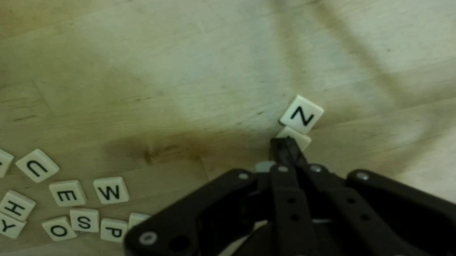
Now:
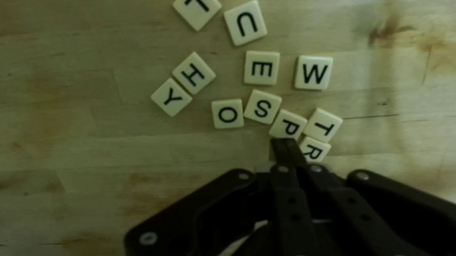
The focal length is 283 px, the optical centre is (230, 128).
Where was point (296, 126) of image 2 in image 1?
[120, 230]
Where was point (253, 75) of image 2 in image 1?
[62, 201]
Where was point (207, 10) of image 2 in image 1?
[1, 164]
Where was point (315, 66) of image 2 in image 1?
[108, 187]
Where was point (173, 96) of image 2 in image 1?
[7, 224]
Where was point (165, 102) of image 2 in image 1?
[3, 229]
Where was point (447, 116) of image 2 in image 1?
hidden
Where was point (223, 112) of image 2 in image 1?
[54, 230]
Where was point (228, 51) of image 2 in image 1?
[37, 185]
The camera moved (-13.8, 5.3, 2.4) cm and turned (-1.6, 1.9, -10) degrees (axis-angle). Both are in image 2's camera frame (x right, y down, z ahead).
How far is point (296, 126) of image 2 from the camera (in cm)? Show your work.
In image 1: (120, 230)
Lens distortion: small
Without the rotation = (120, 230) rotated by (1.6, -1.9, 10) degrees = (95, 201)
Parallax in x = 95 - 296 = -201 px
Pixels from centre = 95 - 230 = -135 px
Depth = (focal length × move right - pixels from centre × move ahead) / parallax = (283 × (-13.8) - (-135) × 2.4) / (-201) = (-3905.4 - (-324)) / (-201) = -3581.4 / (-201) = 17.8 cm
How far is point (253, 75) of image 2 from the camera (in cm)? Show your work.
In image 1: (62, 201)
Lens distortion: small
Without the rotation = (62, 201) rotated by (1.6, -1.9, 10) degrees = (40, 163)
Parallax in x = 40 - 253 = -213 px
Pixels from centre = 40 - 230 = -190 px
Depth = (focal length × move right - pixels from centre × move ahead) / parallax = (283 × (-13.8) - (-190) × 2.4) / (-213) = (-3905.4 - (-456)) / (-213) = -3449.4 / (-213) = 16.2 cm
